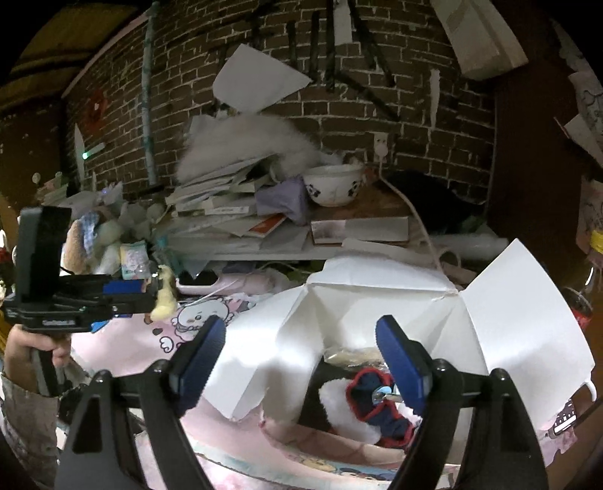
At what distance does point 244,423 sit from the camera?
214mm

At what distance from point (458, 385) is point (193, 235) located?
494 mm

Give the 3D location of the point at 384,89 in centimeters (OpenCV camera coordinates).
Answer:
(22.7, -45.7, 48.3)

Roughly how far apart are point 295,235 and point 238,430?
1.081 feet

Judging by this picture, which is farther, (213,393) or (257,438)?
(257,438)

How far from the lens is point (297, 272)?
45.4cm

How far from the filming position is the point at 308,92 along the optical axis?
0.536 m

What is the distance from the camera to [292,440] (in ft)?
0.345

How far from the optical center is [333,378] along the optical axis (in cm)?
19.5

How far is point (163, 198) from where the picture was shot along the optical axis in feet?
2.085

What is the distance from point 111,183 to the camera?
0.854 metres

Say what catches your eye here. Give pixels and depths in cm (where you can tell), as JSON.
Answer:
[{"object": "open white box", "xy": [520, 312]}, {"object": "cream clip", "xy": [165, 297], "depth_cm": 17.4}, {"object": "purple cloth", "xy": [284, 199], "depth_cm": 42.1}, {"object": "white bowl", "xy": [333, 184], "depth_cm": 35.9}]

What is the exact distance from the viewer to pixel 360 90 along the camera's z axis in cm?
50.1

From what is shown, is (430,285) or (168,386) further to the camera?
(430,285)

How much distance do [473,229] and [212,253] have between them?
0.655 meters

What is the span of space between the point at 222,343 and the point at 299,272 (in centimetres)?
34.7

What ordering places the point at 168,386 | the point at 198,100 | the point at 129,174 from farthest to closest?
the point at 129,174, the point at 198,100, the point at 168,386

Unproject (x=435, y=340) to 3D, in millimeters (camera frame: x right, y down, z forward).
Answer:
(143, 91, 205)
